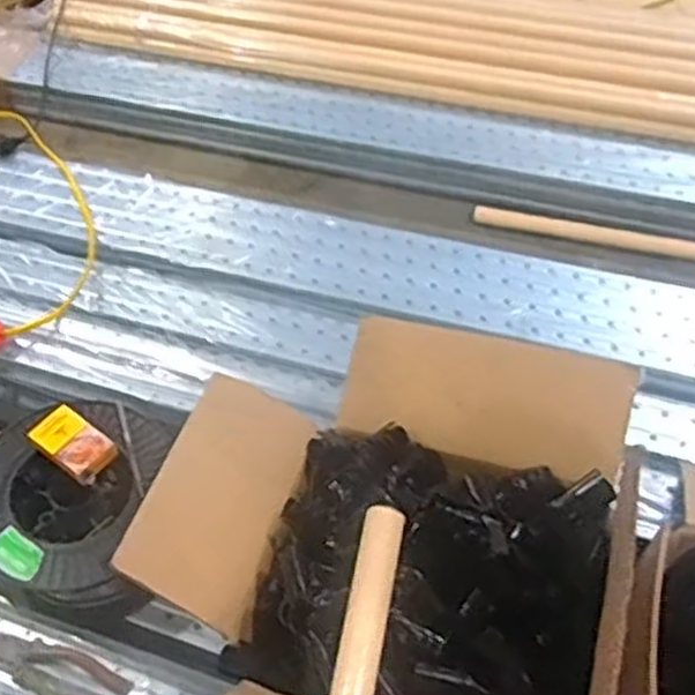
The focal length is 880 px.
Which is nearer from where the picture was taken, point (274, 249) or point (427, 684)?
point (427, 684)

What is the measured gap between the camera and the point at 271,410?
961mm

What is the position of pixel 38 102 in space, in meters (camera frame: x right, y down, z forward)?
(-0.597, -0.471, 1.639)

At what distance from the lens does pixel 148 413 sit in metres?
1.059

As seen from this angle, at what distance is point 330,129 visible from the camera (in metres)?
1.517

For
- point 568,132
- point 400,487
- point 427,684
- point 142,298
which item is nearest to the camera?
point 427,684

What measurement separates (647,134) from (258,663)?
1100 millimetres

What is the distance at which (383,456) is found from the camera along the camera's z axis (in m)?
0.933

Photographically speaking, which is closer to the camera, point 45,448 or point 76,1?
point 45,448

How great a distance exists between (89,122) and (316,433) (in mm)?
936

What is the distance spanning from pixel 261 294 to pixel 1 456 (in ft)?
1.510

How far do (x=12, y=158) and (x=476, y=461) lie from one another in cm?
99.4

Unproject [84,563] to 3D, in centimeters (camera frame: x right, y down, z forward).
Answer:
(-28.3, 23.2, 90.8)

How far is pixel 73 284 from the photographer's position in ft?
4.245

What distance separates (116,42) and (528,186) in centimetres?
82.5

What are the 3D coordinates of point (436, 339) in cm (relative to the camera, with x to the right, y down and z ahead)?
(9.3, -0.8, 97.4)

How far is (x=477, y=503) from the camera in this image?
893 mm

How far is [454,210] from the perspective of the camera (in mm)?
1488

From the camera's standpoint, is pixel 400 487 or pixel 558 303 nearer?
pixel 400 487

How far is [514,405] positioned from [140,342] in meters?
0.482

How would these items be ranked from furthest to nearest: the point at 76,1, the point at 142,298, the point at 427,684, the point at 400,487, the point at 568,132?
the point at 76,1
the point at 568,132
the point at 142,298
the point at 400,487
the point at 427,684

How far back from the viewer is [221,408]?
93.8 centimetres

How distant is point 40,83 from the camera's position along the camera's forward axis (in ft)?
5.446
